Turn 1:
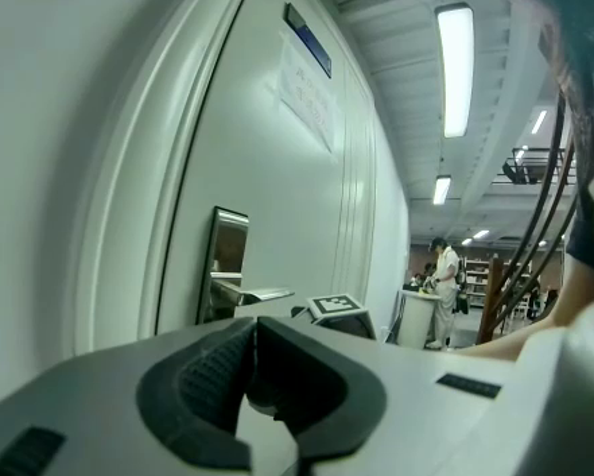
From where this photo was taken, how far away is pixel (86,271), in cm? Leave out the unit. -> 13.1
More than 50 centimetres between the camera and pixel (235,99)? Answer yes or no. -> no
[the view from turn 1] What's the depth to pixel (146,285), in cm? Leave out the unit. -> 20.5
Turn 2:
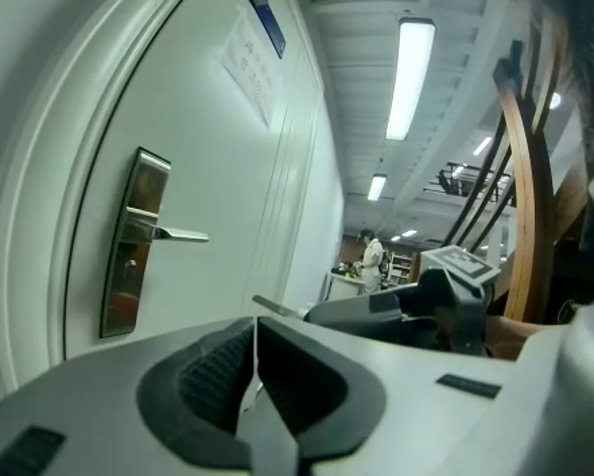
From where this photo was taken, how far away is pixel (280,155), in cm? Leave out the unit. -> 77.2
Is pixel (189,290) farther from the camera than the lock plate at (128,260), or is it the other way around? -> pixel (189,290)
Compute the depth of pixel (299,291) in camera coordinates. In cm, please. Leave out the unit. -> 169.1
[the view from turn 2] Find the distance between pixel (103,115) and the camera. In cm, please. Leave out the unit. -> 16.9
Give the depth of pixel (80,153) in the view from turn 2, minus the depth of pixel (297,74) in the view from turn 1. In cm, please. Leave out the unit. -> -29.4
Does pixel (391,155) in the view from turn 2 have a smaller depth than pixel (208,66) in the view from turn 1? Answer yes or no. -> no
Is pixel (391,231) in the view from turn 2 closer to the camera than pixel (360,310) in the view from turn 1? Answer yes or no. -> no
